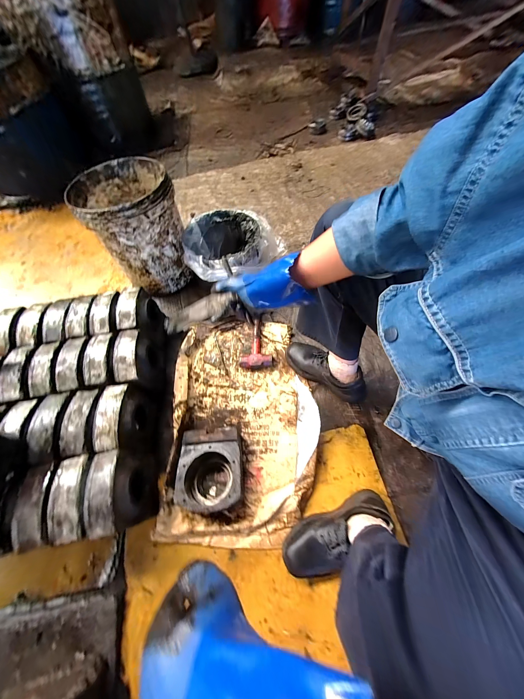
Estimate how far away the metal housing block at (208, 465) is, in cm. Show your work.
Endpoints: (208, 429), (208, 515)
True span ~ 22.6 cm
Span in pixels = 515 - 429 = 86 px
Focal length ~ 240 px
Distance from the camera = focal length * true span / span in pixels = 240 * 22.6 / 86 = 63.1 cm
